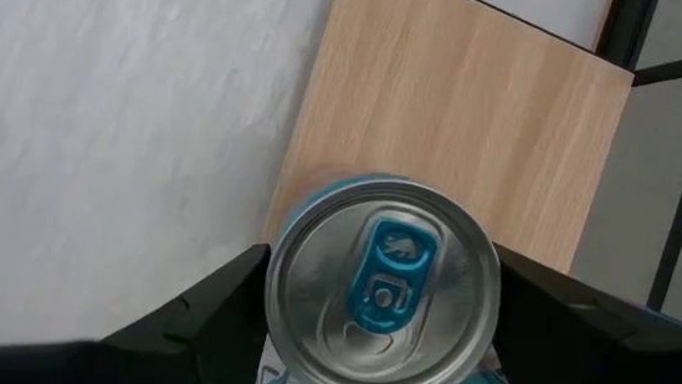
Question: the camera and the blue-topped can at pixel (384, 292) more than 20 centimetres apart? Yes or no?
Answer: no

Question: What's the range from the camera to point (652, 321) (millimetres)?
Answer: approximately 65 millimetres

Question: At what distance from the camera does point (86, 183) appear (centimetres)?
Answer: approximately 23.6 centimetres

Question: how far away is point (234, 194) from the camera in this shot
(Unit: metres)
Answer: approximately 0.256 metres

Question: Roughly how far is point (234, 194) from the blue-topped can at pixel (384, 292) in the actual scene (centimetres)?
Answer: approximately 18.5 centimetres

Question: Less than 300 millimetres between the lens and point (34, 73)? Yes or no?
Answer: yes

